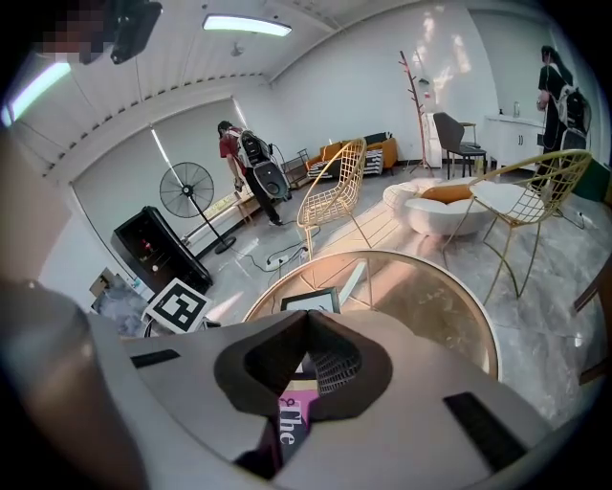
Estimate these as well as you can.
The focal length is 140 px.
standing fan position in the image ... [188, 187]
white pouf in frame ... yes
